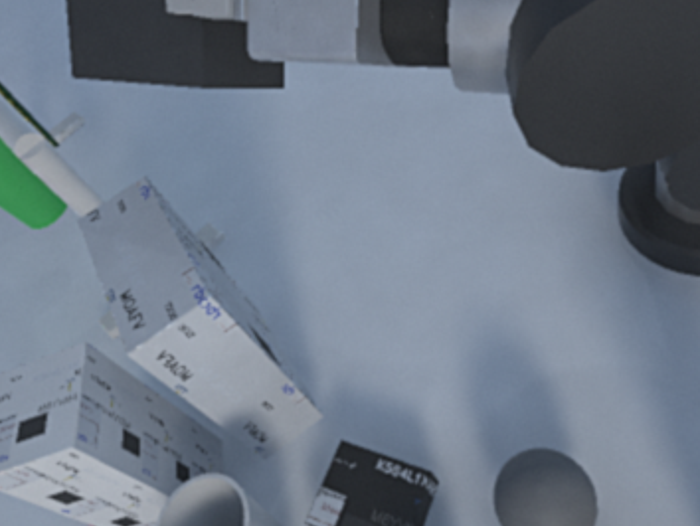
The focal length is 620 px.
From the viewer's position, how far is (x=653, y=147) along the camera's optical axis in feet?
0.99

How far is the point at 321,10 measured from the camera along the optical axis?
1.005 feet

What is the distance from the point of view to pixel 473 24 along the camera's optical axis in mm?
295

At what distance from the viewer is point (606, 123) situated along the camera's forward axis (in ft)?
0.95

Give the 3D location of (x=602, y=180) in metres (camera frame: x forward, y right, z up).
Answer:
(0.581, 0.240, 0.079)

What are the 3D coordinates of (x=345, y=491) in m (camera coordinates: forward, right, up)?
(0.464, -0.003, -0.169)

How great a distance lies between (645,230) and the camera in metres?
0.50

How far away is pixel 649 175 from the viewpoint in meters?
0.53

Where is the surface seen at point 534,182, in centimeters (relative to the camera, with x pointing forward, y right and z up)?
(60.6, 18.3, 8.0)

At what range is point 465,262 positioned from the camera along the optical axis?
57.9 centimetres

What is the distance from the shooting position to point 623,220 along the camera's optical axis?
0.52 m

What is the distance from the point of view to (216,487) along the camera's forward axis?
43.3cm
